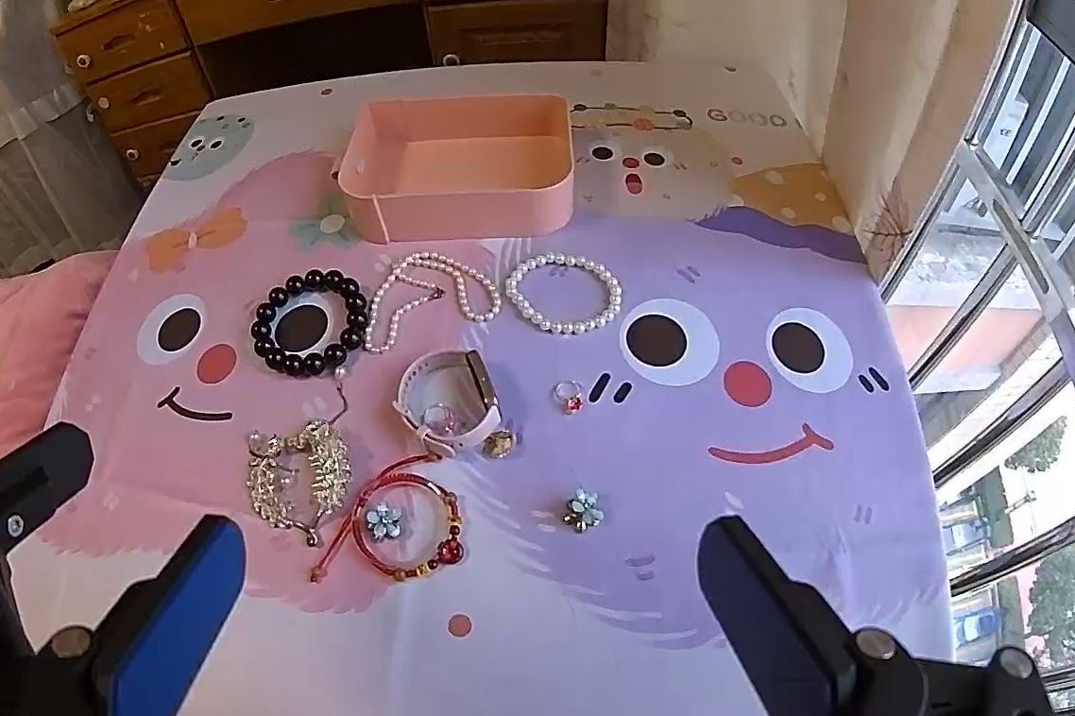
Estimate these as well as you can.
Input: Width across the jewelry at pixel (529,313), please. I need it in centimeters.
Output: roughly 7.8 cm
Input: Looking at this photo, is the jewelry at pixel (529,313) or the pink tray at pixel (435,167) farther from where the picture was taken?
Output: the pink tray
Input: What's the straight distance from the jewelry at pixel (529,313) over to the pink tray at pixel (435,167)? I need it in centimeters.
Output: roughly 17.7 cm
